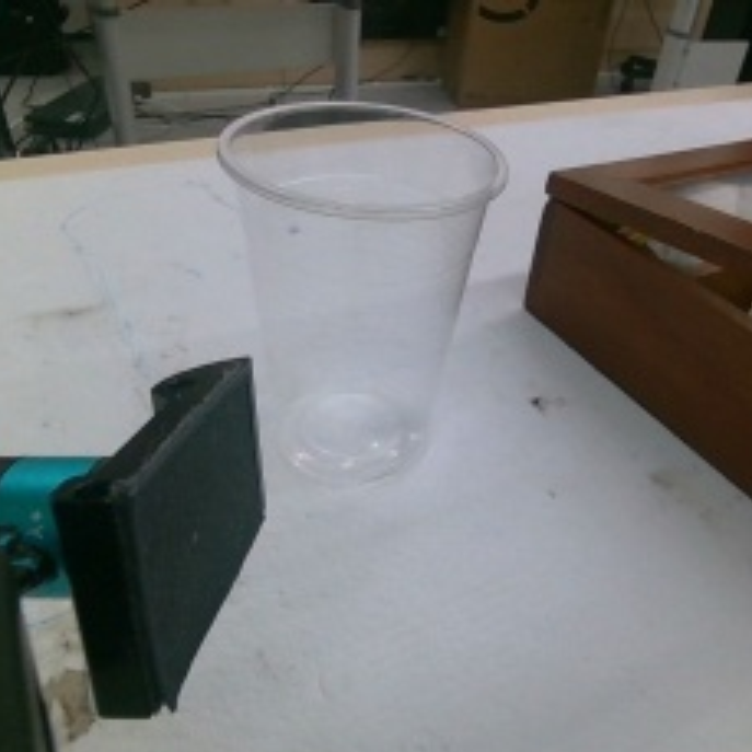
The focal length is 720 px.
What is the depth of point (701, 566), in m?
0.209
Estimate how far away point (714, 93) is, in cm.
62.9
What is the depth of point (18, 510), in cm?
7.7
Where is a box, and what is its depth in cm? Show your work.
Position in the image: (523, 44)
Edge pixels: (444, 54), (602, 54)
Span in the image = 602 - 444 = 158 px
Real span ~ 60.5 cm
Distance from the camera = focal length * real span / span in the image = 720 * 60.5 / 158 = 275.7 cm
